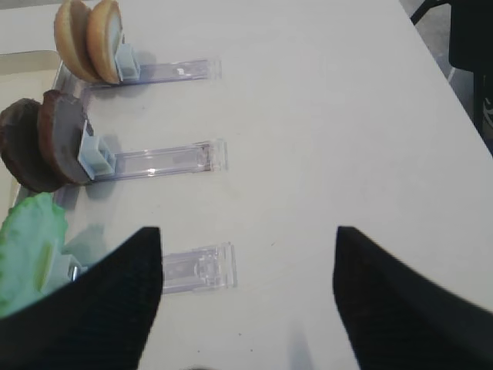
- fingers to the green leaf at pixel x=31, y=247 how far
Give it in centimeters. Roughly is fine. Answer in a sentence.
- It's 22 centimeters.
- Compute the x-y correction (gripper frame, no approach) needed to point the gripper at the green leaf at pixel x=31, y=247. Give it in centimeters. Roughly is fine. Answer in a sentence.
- The gripper should go 15 centimeters left and 8 centimeters down.
